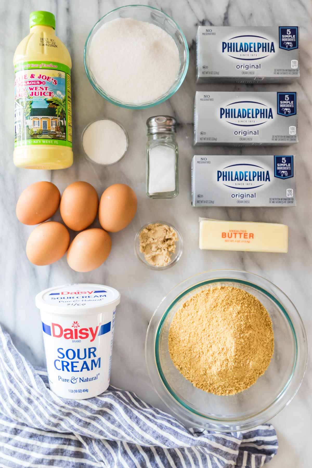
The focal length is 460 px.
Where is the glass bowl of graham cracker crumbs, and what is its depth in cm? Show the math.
Position in the image: (225, 351)
Edge pixels: (203, 427), (249, 273)
Apparent span = √((249 - 203)² + (427 - 273)²) = 161 px
Actual span ≈ 20.6 cm
Distance = focal length × actual span / apparent span = 460 × 20.6 / 161 = 58.9 cm
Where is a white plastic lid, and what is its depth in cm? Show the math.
Position in the image: (77, 298)
Edge pixels: (35, 301), (119, 297)
Apparent span = √((119 - 35)² + (301 - 297)²) = 84 px
Actual span ≈ 10.2 cm
Distance = focal length × actual span / apparent span = 460 × 10.2 / 84 = 55.9 cm
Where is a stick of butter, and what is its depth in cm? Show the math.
Position in the image: (242, 236)
Edge pixels: (199, 233), (287, 239)
Apparent span = √((287 - 199)² + (239 - 233)²) = 88 px
Actual span ≈ 11.3 cm
Distance = focal length × actual span / apparent span = 460 × 11.3 / 88 = 59.1 cm
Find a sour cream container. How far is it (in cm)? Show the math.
Position in the image: (78, 337)
Edge pixels: (78, 284), (78, 399)
Apparent span = 399 - 284 = 115 px
Actual span ≈ 13.8 cm
Distance = focal length × actual span / apparent span = 460 × 13.8 / 115 = 55.2 cm
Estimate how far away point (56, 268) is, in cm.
62.8
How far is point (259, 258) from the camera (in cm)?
62.6
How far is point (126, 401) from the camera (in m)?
0.598
